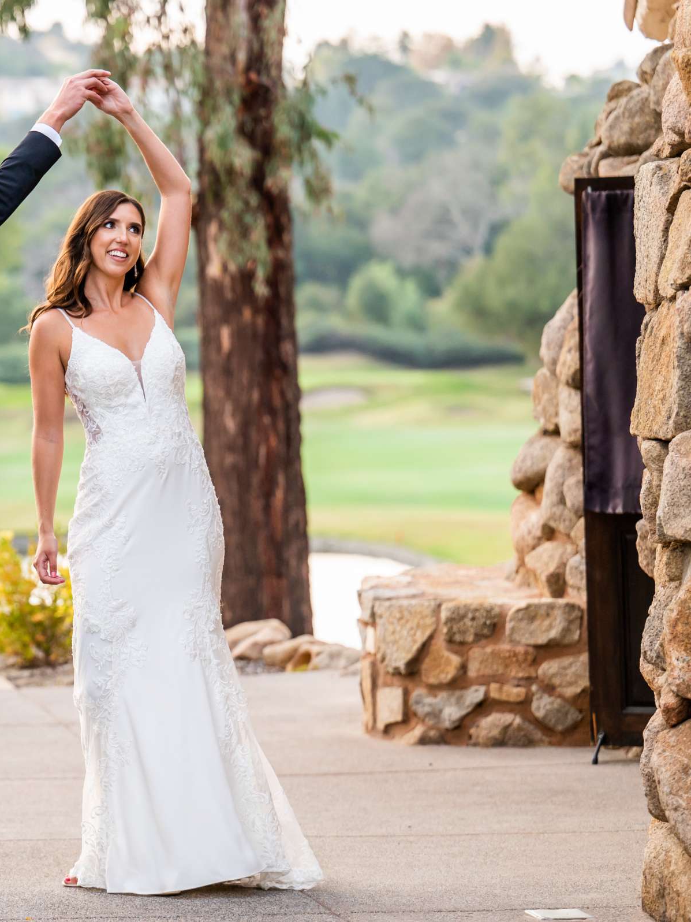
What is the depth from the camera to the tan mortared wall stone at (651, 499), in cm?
767.2
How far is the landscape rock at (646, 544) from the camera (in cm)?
775.8
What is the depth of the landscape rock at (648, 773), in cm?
750.8
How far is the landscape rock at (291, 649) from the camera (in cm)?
1832.8
